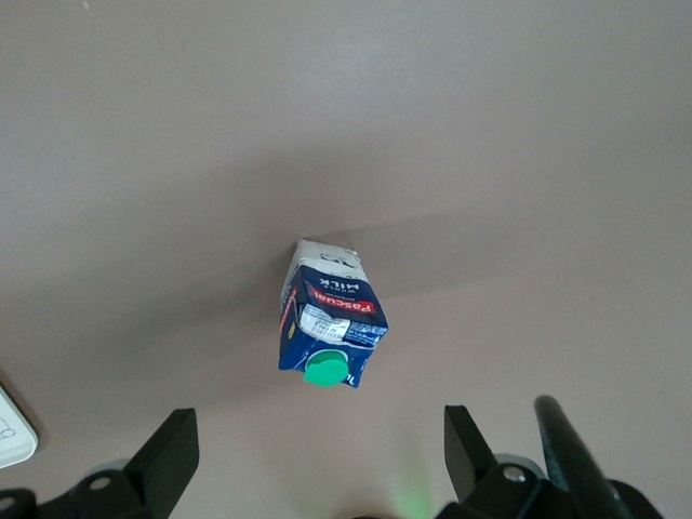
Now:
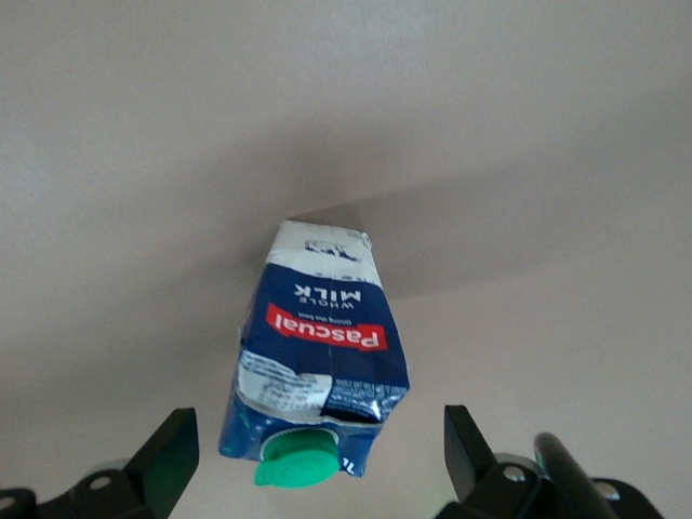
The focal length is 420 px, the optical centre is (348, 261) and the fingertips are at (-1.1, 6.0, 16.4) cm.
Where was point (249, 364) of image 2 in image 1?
[308, 311]
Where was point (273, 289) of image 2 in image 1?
[308, 278]
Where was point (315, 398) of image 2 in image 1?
[340, 331]
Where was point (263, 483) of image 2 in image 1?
[307, 379]
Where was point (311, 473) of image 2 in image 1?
[333, 375]
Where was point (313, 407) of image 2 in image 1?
[338, 336]
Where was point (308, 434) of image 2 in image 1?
[334, 352]
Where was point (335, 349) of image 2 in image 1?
[348, 311]
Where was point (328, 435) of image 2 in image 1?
[343, 355]
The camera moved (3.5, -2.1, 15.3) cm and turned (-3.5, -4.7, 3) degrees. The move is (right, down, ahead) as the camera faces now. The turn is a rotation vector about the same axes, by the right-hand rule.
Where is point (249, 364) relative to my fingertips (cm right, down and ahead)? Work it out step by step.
In image 1: (308, 311)
Lens distortion: small
Corrected for the turn = (308, 311) rotated by (3.5, 4.7, -3) degrees = (345, 286)
Disparity in x = 345 − 249 = 96 px
Pixels from centre = 345 − 348 = -3 px
Depth = (focal length × move right − pixels from centre × move ahead) ÷ disparity = (420 × 3.5 − (-3) × 15.3) ÷ 96 = (1470 − (-45.9)) ÷ 96 = 1515.9 ÷ 96 = 15.8 cm
Right of the camera = (x − centre x) × depth ÷ focal length = (249 − 348) × 15.8 ÷ 420 = -3.7 cm
Down from the camera = (y − centre y) × depth ÷ focal length = (364 − 261) × 15.8 ÷ 420 = 3.9 cm
From the fingertips = (right, down, depth) − fingertips = (-3.7, 3.9, 15.8) − (-1.1, 6.0, 16.4) = (-2.6, -2.1, -0.6) cm
Would closing now pinch that exact spot? no
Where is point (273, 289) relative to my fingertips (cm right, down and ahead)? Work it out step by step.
In image 1: (308, 278)
Lens distortion: small
Corrected for the turn = (308, 278) rotated by (3.5, 4.7, -3) degrees = (343, 253)
Disparity in x = 343 − 273 = 70 px
Pixels from centre = 343 − 348 = -5 px
Depth = (focal length × move right − pixels from centre × move ahead) ÷ disparity = (420 × 3.5 − (-5) × 15.3) ÷ 70 = (1470 − (-76.5)) ÷ 70 = 1546.5 ÷ 70 = 22.1 cm
Right of the camera = (x − centre x) × depth ÷ focal length = (273 − 348) × 22.1 ÷ 420 = -3.9 cm
Down from the camera = (y − centre y) × depth ÷ focal length = (289 − 261) × 22.1 ÷ 420 = 1.5 cm
From the fingertips = (right, down, depth) − fingertips = (-3.9, 1.5, 22.1) − (-1.1, 6.0, 16.4) = (-2.8, -4.5, 5.7) cm
Would closing now pinch that exact spot? no
